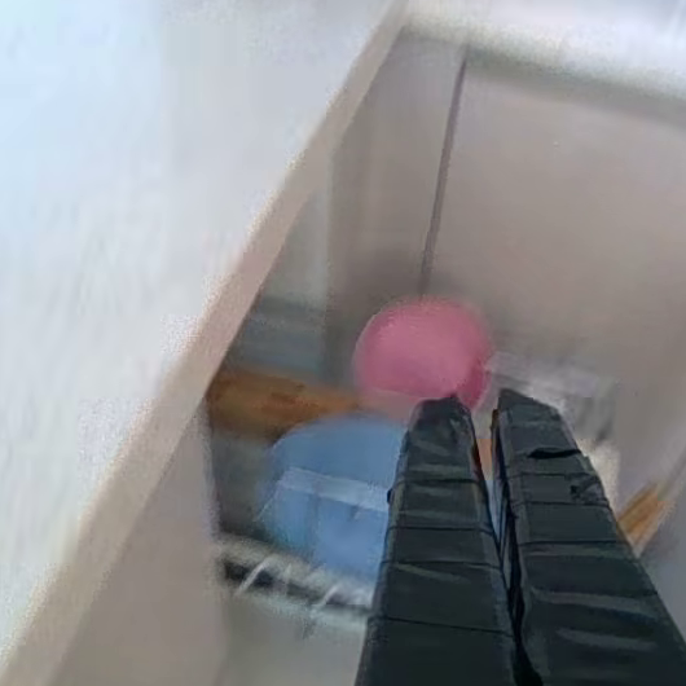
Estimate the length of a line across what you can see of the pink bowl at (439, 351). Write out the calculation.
Physical size ~ 11.5 cm
Opposite edges: (357, 341), (490, 358)
Apparent size = sqrt((490 - 357)**2 + (358 - 341)**2) = 134 px
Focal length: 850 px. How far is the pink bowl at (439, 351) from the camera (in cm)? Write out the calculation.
Depth = focal length * physical size / apparent size = 850 * 11.5 / 134 = 72.9 cm
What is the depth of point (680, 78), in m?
0.60
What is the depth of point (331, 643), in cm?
85.8
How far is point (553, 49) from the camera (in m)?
0.61
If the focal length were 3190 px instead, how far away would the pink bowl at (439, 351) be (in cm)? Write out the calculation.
Depth = focal length * physical size / apparent size = 3190 * 11.5 / 134 = 273.8 cm
